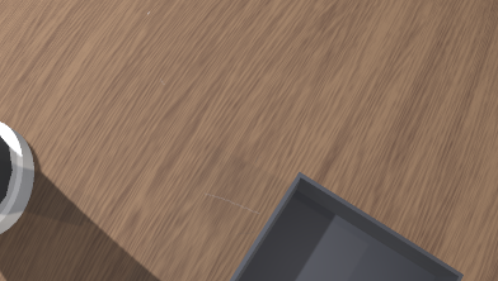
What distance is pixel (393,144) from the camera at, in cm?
Roughly 28.4 cm from the viewpoint.
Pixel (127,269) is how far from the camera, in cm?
About 26.4 cm from the camera.
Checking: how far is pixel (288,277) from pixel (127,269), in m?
Around 0.110 m, point to point.
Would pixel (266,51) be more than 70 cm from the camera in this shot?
nope
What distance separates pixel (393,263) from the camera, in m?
Depth: 0.255 m.
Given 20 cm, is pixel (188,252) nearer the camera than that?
nope
